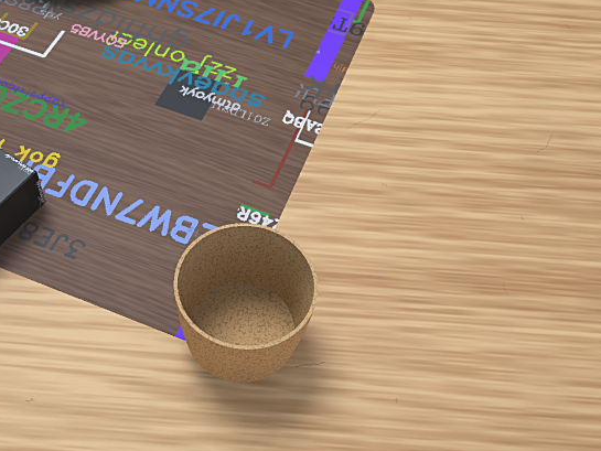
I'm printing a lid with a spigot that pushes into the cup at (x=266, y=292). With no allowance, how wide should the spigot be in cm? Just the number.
6.3

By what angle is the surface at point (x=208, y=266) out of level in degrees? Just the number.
84

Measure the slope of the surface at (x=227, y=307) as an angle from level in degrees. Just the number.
0

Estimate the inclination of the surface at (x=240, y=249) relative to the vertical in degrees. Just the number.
5

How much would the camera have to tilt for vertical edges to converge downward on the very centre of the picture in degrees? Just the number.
34

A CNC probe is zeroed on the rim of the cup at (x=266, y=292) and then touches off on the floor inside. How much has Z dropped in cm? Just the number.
4.8

